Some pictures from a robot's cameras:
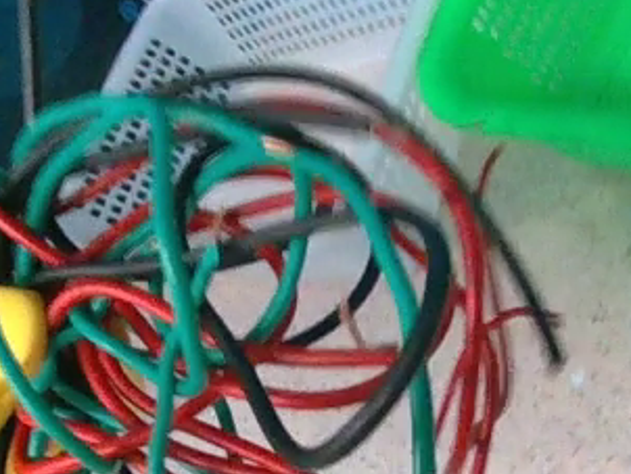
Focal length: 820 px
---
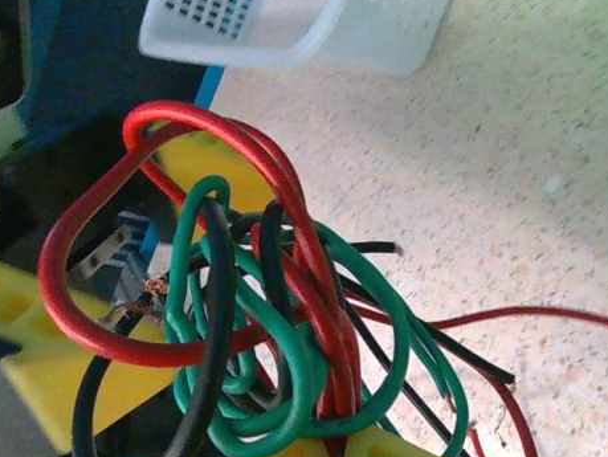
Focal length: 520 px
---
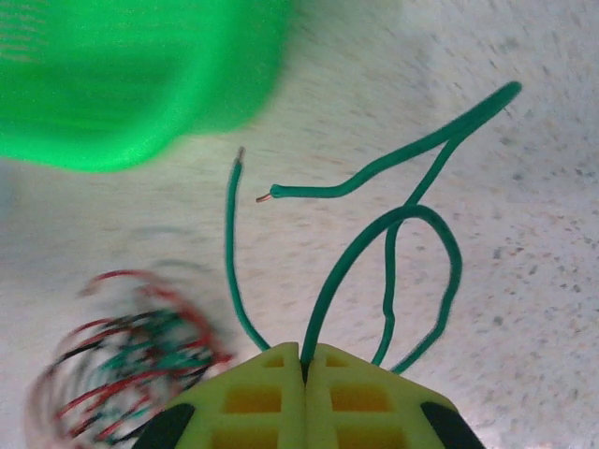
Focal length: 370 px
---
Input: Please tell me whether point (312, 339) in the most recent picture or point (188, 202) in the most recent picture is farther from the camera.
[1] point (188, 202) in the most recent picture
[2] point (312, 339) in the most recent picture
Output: [1] point (188, 202) in the most recent picture
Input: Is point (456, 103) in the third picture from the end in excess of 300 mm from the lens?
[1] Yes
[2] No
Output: [1] Yes
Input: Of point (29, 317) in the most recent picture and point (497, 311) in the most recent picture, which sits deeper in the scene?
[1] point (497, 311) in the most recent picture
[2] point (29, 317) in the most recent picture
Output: [2] point (29, 317) in the most recent picture
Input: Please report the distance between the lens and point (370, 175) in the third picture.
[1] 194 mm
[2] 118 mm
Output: [1] 194 mm
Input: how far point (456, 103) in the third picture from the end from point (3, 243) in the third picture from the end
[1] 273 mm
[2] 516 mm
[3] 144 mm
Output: [1] 273 mm
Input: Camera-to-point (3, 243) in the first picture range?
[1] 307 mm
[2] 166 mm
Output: [2] 166 mm
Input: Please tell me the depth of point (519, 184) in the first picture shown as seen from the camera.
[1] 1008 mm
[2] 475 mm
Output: [2] 475 mm
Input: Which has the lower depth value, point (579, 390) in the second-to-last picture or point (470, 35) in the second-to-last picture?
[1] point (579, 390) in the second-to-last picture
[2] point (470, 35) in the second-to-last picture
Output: [1] point (579, 390) in the second-to-last picture
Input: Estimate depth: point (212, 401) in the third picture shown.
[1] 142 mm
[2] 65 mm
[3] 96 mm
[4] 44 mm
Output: [2] 65 mm
